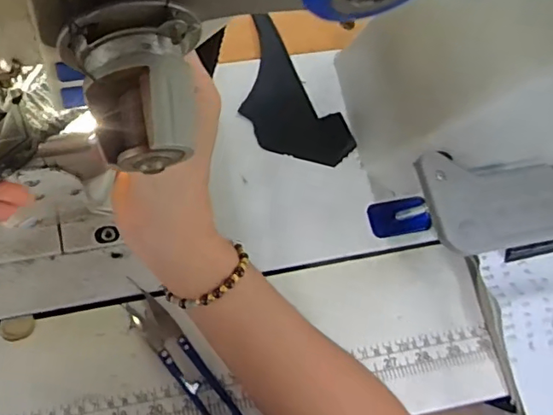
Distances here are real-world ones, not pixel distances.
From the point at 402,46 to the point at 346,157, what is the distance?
0.361 ft

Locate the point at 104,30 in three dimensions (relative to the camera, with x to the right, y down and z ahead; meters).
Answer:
(-0.032, -0.033, 0.092)

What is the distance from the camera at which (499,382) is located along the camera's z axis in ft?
1.497

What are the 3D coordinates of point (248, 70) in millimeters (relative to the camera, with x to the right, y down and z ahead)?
(-26, -121, 462)

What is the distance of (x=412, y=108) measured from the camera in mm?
410

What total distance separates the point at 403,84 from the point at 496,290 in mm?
183

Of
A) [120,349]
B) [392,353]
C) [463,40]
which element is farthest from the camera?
[392,353]

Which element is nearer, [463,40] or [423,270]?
[463,40]

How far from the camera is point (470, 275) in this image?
1.574 ft

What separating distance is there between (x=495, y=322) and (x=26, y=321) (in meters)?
0.361

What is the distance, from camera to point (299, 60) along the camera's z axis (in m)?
0.480

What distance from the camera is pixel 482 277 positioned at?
1.556ft

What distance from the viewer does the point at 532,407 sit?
45.0cm

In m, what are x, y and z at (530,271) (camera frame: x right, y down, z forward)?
(0.199, 0.050, 0.486)

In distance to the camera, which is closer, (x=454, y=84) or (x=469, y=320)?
(x=454, y=84)

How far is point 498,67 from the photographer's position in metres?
0.320

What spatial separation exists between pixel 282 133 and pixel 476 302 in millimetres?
207

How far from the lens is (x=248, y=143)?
1.452ft

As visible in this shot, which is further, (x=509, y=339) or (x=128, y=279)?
(x=509, y=339)

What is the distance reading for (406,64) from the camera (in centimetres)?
40.0

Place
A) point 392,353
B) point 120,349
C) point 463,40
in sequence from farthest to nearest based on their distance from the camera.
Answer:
1. point 392,353
2. point 120,349
3. point 463,40

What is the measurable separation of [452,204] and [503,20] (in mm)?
117

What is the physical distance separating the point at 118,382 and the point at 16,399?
0.072 meters
